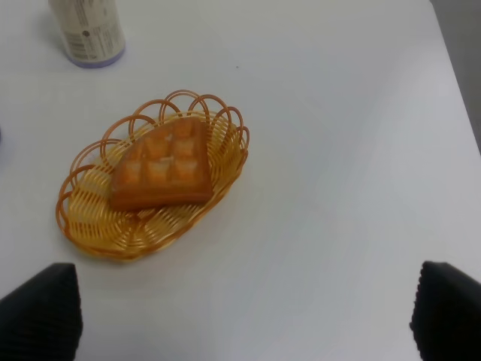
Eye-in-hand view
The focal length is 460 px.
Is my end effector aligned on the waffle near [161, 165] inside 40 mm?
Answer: No.
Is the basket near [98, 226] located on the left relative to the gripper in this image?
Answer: Yes.
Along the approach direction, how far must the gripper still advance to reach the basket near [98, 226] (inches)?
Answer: 9.4
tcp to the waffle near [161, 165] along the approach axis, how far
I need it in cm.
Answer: 25.2
